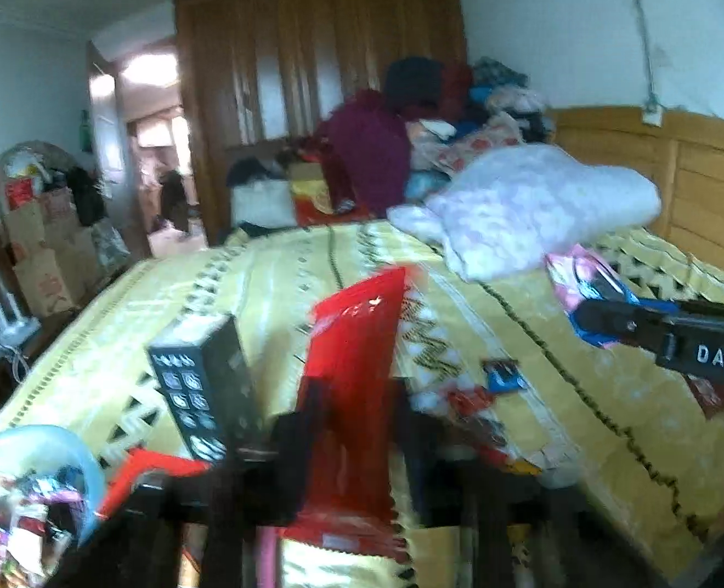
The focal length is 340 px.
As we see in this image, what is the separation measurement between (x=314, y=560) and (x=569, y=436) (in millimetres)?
349

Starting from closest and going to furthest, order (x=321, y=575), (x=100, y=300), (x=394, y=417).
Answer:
(x=394, y=417) → (x=321, y=575) → (x=100, y=300)

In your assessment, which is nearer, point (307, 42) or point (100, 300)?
point (100, 300)

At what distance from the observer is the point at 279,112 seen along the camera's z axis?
72.33 inches

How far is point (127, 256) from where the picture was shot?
179.1 cm

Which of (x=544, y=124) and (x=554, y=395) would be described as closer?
(x=554, y=395)

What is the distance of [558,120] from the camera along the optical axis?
1.214 metres

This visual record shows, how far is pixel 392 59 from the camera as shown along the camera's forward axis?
5.870 ft

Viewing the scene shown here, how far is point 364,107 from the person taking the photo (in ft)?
5.337

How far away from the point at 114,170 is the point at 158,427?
7.528ft

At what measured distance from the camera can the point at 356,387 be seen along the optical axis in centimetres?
10.2

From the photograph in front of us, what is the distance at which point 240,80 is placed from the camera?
1.707 meters

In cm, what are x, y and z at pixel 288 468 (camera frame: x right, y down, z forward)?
(-1.8, 4.2, 7.2)

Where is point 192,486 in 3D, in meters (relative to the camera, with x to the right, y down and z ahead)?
(-0.038, 0.043, 0.060)

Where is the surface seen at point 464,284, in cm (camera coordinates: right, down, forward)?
(25.0, -2.4, 79.3)

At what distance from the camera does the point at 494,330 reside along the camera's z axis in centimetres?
60.8

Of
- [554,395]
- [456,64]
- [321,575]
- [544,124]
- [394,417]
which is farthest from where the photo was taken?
[456,64]

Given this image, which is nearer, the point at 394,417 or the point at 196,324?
the point at 394,417

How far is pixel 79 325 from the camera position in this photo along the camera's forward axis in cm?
73.0

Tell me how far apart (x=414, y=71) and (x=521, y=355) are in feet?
5.885

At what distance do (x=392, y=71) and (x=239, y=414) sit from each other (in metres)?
2.034

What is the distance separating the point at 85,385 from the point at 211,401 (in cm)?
44.9

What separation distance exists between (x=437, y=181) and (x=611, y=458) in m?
1.543
